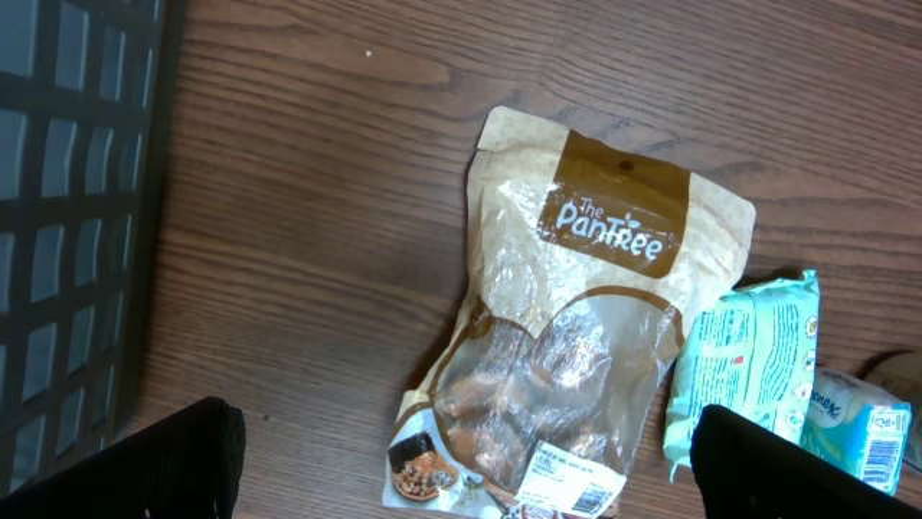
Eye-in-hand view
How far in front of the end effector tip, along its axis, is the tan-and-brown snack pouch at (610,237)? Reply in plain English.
The approach-axis offset between the TCP and the tan-and-brown snack pouch at (610,237) is 14.3 cm.
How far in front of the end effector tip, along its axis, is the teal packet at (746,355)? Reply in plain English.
The approach-axis offset between the TCP and the teal packet at (746,355) is 13.5 cm.
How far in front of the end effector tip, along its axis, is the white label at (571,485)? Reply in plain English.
The approach-axis offset between the TCP and the white label at (571,485) is 10.0 cm.
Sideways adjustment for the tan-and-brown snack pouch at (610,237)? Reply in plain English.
The lateral offset of the tan-and-brown snack pouch at (610,237) from the gripper fingertips is 7.4 cm right.
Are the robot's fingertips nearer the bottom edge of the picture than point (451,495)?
No.
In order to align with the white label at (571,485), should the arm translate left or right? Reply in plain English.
In this image, the white label at (571,485) sits on the gripper's right.
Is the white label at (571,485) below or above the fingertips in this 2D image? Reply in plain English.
In the 2D image, the white label at (571,485) is below the fingertips.
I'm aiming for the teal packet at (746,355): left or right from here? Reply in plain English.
Measured against the claw, the teal packet at (746,355) lies right.
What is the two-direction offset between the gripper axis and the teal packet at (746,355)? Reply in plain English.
The in-plane displacement from the gripper axis to the teal packet at (746,355) amounts to 15.6 cm right and 8.6 cm down.
